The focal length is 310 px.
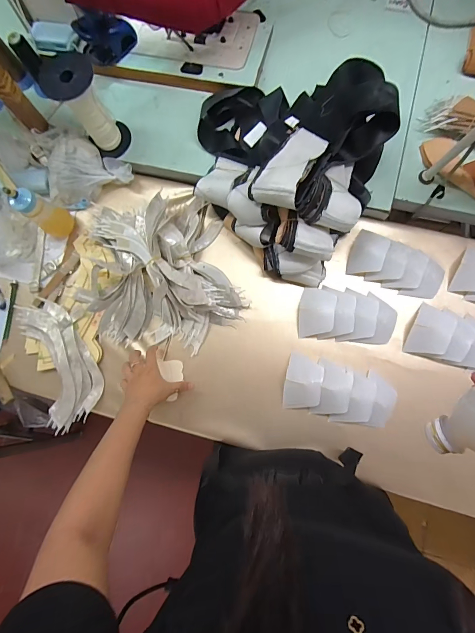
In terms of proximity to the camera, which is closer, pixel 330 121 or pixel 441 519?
pixel 330 121

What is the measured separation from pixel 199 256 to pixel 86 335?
0.291 metres

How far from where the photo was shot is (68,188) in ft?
2.229

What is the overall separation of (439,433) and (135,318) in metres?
0.547

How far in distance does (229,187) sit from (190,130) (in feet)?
0.657

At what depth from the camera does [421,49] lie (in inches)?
26.50

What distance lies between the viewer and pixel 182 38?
2.276ft

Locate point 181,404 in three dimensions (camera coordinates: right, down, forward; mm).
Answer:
(-114, 178, 639)

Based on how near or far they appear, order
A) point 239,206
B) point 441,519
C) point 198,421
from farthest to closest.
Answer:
point 441,519 → point 198,421 → point 239,206

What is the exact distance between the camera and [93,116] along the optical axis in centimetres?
62.2

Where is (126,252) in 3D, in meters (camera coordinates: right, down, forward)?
(-0.229, -0.132, 0.650)

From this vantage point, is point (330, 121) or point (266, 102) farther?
point (266, 102)

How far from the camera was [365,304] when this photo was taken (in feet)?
2.005

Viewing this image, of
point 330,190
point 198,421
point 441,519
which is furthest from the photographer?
point 441,519

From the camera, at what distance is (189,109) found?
690 millimetres

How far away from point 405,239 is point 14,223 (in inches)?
33.29

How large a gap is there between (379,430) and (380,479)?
8.8cm

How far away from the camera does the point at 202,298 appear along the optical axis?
588 millimetres

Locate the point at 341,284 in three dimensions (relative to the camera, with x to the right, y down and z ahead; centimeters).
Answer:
(21.5, -6.7, 65.2)

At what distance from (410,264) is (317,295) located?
7.53 inches

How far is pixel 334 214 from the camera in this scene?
0.537 m

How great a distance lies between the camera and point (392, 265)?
2.014 feet
